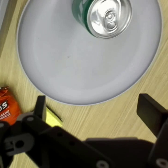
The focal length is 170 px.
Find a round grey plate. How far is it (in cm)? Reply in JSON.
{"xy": [86, 70], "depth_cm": 34.9}
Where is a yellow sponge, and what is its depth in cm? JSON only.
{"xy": [53, 118], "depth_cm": 38.7}
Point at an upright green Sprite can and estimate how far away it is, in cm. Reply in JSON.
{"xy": [109, 19], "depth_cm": 20.0}
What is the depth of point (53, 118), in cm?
38.7
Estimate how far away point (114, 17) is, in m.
0.199
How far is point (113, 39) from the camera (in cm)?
32.1
